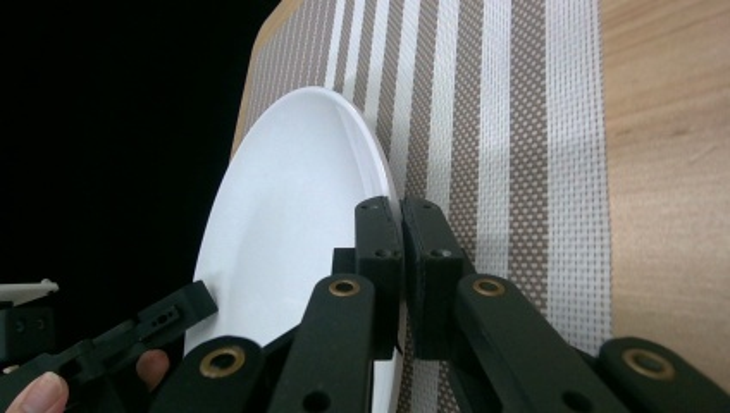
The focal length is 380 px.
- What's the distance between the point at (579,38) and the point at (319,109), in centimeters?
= 11.2
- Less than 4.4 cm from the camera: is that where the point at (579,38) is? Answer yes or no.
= No
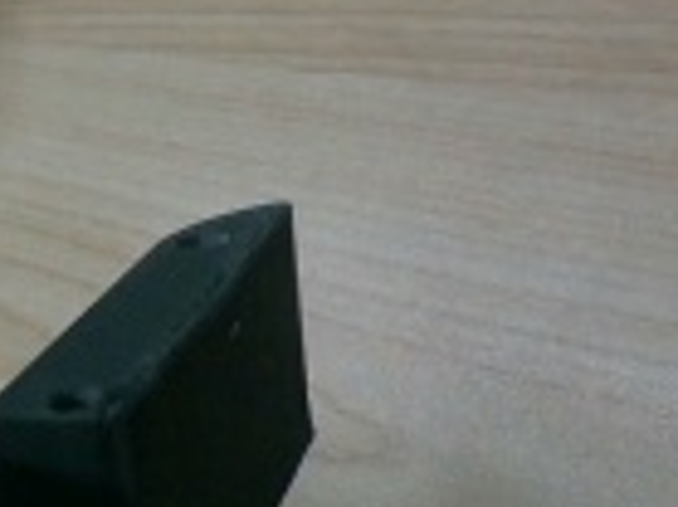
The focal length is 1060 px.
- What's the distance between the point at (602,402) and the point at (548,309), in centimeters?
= 1.3
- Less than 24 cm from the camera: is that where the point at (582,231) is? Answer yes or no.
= Yes
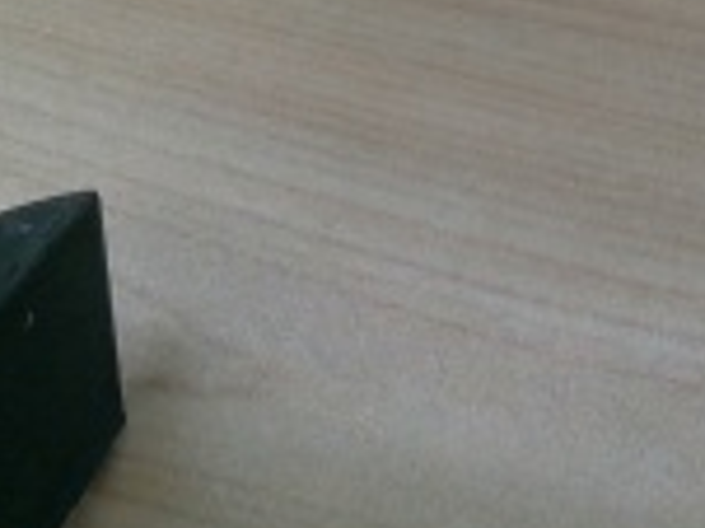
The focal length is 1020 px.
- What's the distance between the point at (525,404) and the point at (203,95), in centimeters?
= 5.2
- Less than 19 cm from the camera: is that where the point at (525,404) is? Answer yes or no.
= Yes
